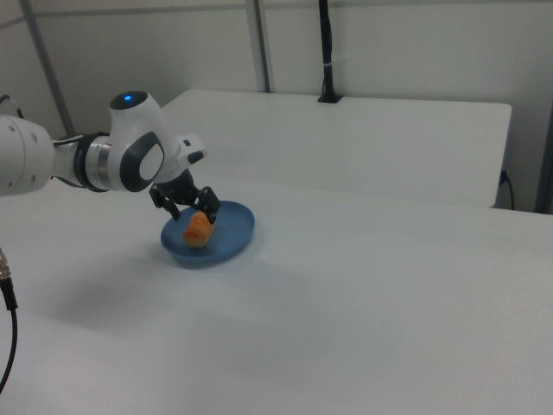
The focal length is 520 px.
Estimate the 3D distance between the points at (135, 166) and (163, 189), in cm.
16.9
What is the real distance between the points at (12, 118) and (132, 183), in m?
0.25
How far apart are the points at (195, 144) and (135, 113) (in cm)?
16.1
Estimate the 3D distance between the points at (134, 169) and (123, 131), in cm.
6.9
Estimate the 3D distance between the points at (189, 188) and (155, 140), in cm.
16.9
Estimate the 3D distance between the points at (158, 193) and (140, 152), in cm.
24.5
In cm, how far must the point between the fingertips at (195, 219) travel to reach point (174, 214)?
4.8
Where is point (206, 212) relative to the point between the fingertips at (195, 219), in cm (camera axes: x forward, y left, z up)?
-5.9, -3.1, 1.6
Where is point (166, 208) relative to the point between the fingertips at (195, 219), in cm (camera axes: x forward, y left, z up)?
-2.2, 6.2, 2.4
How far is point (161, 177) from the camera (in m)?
1.02
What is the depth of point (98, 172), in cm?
90.3
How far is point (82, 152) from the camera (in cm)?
91.4
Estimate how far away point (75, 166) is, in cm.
91.9
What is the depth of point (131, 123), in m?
0.91
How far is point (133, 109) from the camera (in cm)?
90.6
